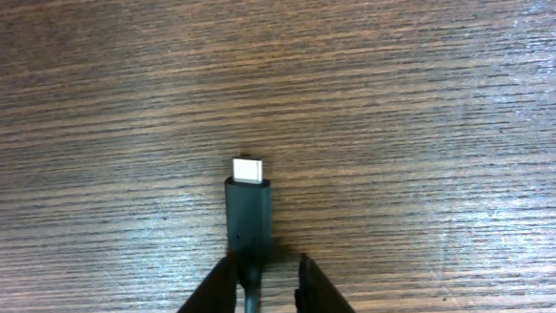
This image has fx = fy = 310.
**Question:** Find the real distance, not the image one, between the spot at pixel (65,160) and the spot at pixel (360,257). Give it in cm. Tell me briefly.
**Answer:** roughly 9.1 centimetres

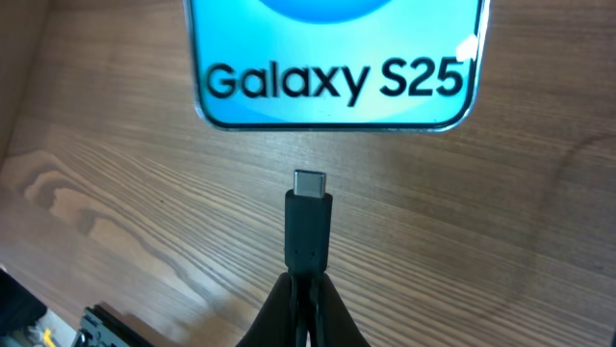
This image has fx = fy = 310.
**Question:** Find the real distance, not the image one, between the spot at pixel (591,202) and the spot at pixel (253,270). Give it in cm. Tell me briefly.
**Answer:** roughly 32.4 centimetres

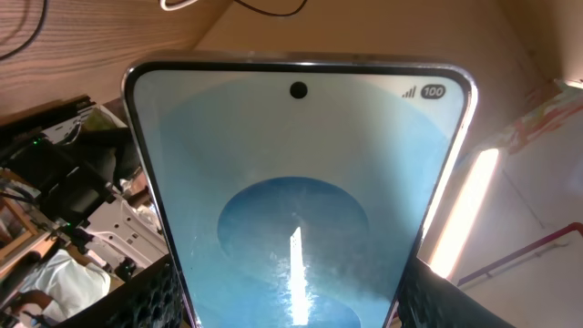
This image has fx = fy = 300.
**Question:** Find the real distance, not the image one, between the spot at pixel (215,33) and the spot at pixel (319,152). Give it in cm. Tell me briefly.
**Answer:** roughly 85.8 centimetres

